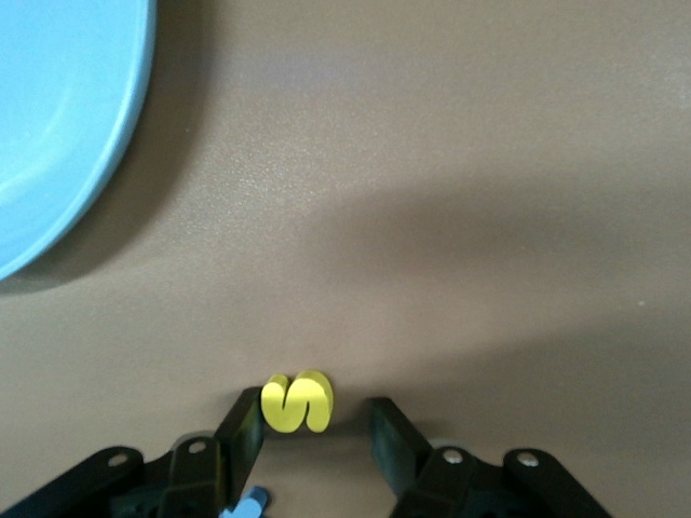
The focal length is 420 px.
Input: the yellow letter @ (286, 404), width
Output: For the yellow letter @ (286, 404), the width is 25 millimeters.
